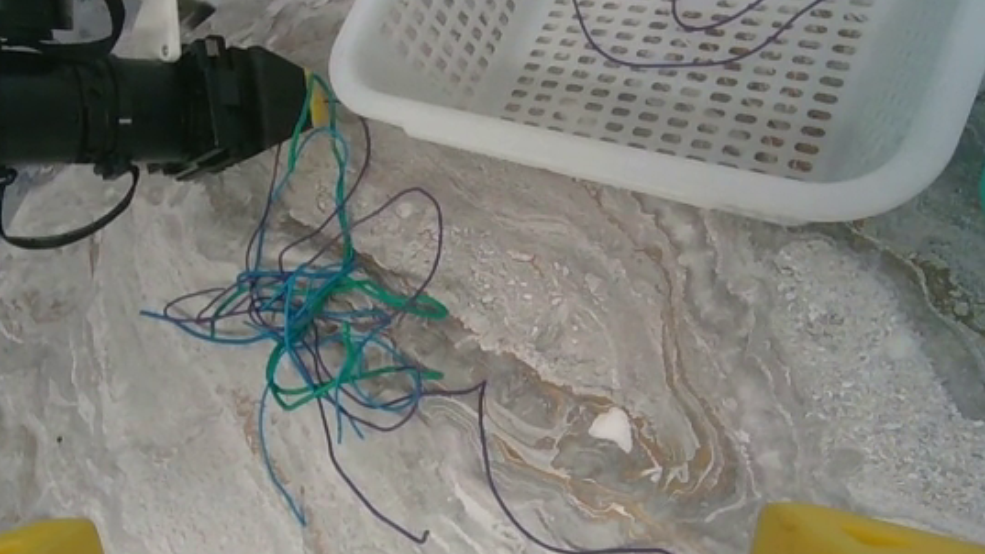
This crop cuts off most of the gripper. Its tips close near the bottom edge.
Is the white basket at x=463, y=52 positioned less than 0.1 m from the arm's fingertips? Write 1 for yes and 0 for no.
0
